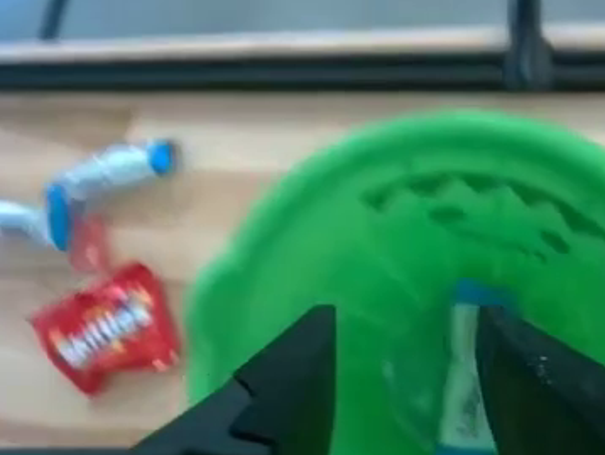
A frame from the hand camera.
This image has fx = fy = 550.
The red candy packet at (107, 330) closer than 20 centimeters to the fingertips? True or false?
False.
Is the green plastic bucket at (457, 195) further left than the gripper is? True or false?
False.
How far does the green plastic bucket lie from the point of view of this shot, in cm?
22.0 centimeters.
